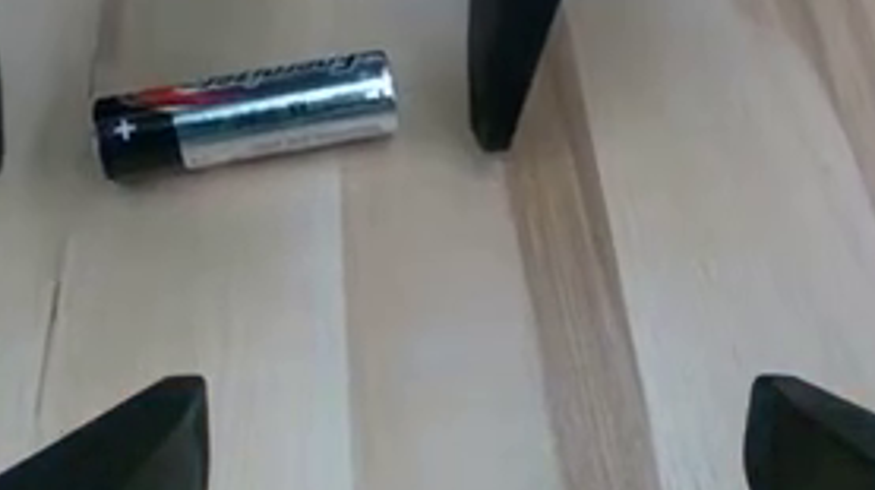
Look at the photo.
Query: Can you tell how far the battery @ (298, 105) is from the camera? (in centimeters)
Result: I'd say 17.1 cm.
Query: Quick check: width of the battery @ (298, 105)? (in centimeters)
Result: Around 1.4 cm across.
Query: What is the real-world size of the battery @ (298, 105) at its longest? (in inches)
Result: It's about 2.0 in long.
